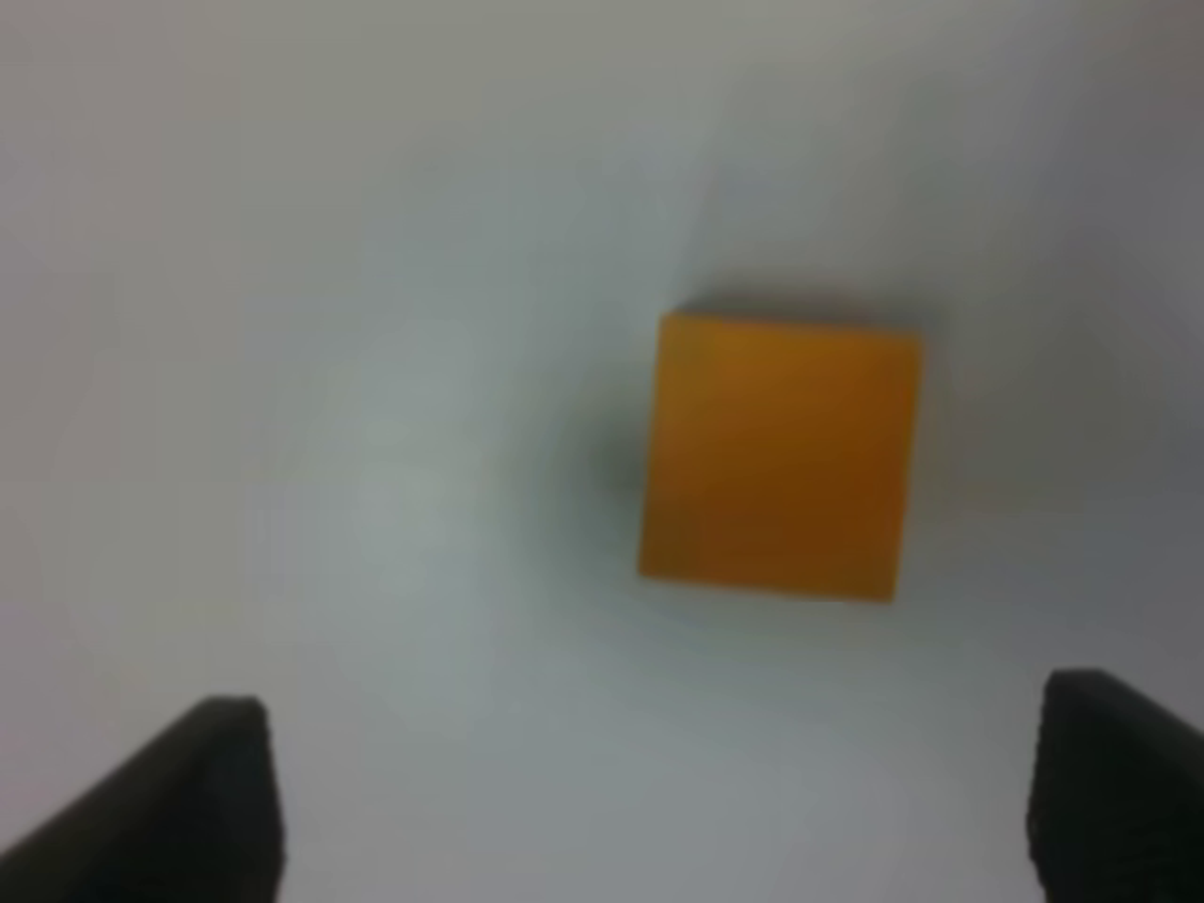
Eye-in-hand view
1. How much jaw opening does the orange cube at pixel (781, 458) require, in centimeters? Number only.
3.9
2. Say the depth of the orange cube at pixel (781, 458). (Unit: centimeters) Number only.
17.4
